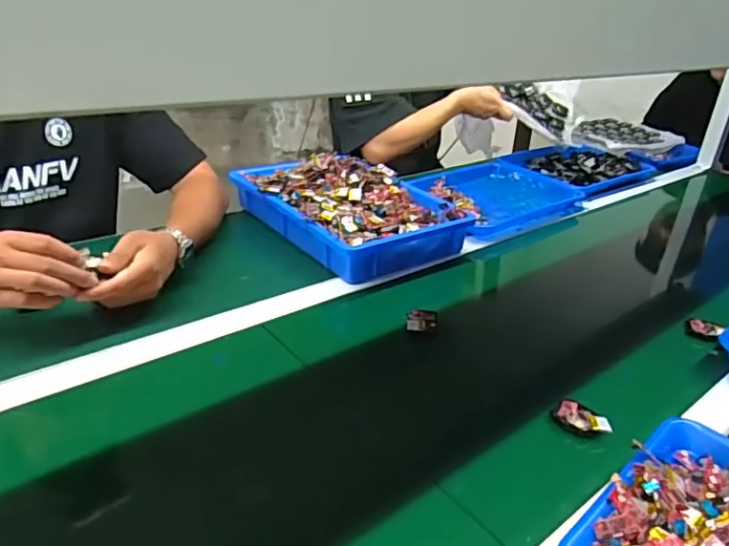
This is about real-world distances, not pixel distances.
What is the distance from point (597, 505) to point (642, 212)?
58.62 inches

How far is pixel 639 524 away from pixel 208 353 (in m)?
0.460

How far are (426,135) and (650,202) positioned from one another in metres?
0.835

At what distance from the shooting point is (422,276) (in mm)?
854

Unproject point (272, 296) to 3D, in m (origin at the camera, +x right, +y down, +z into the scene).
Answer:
(-0.122, 0.031, 0.784)

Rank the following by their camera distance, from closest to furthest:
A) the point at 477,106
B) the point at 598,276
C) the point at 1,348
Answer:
the point at 1,348 < the point at 477,106 < the point at 598,276

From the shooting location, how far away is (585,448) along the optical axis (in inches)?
22.08

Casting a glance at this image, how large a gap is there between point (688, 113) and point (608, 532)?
160.2 centimetres

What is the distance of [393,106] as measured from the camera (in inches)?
47.16

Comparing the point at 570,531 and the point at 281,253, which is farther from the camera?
the point at 281,253

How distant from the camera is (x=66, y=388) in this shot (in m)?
0.603

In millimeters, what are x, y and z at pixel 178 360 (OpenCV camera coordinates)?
(-203, 96, 651)

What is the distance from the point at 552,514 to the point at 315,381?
1.651ft

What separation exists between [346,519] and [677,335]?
1.805 ft

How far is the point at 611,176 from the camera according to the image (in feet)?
3.978

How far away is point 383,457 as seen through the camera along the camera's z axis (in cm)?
89.3

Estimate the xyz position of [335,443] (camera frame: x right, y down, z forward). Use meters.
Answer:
(-0.043, 0.266, 0.904)

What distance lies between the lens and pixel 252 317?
72.7 cm

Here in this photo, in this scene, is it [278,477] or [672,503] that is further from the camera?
[278,477]

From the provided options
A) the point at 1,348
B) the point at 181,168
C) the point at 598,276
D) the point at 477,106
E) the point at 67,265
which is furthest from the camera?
the point at 598,276

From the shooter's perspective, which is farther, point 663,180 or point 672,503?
point 663,180

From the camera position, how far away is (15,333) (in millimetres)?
713

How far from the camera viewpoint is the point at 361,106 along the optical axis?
1.197 metres
